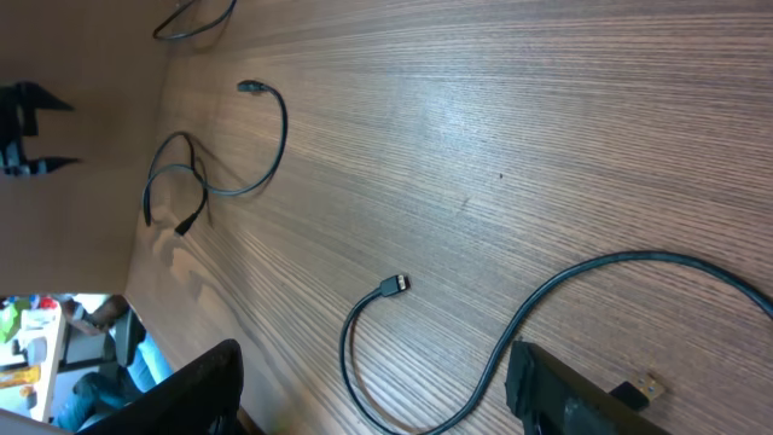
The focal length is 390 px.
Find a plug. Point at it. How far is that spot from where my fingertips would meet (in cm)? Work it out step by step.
Where the fingertips would meet: at (381, 360), depth: about 9.5 cm
Plug: at (395, 284), depth: about 34.1 cm
Ahead = object depth - fingertip depth = 34.1 - 9.5 = 24.6 cm
Right of the fingertips: about 1.1 cm
Down from the fingertips: about 2.4 cm
Straight-line distance = sqrt(ahead^2 + right^2 + down^2) = sqrt(24.6^2 + 1.1^2 + 2.4^2) = 24.7 cm
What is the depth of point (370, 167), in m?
0.38
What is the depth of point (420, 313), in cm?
33.0
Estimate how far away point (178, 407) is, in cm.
6.5
